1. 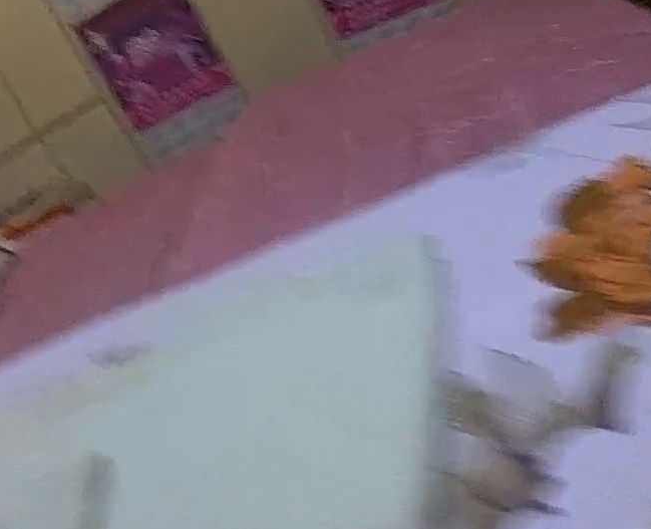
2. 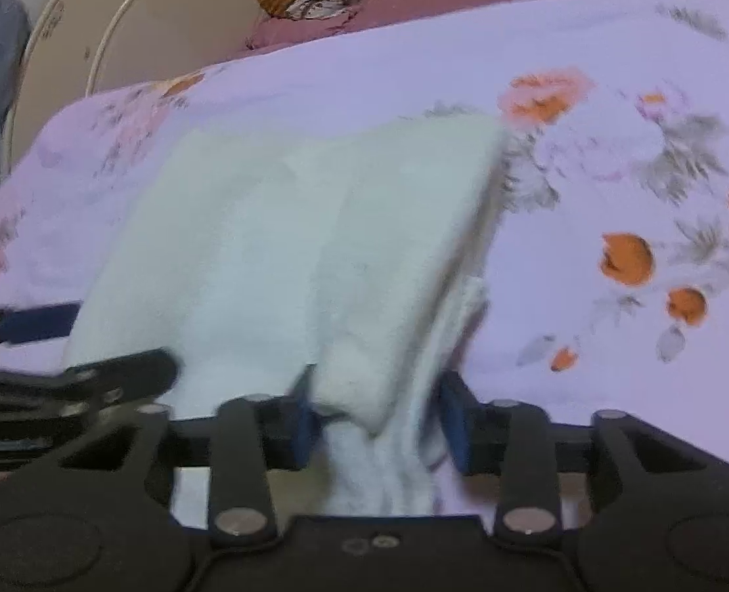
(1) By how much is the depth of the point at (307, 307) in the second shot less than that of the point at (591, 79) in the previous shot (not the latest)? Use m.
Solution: 0.934
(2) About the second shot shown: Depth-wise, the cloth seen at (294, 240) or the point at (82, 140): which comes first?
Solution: cloth seen at (294, 240)
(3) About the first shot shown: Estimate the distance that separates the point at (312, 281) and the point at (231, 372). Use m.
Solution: 0.060
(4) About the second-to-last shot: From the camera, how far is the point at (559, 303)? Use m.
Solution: 0.258
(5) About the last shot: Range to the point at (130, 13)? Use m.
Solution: 1.127
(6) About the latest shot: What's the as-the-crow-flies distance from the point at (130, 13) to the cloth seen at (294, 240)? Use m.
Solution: 1.394
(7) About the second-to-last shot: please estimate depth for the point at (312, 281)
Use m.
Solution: 0.346
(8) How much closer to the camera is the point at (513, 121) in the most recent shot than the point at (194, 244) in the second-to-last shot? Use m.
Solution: 0.984
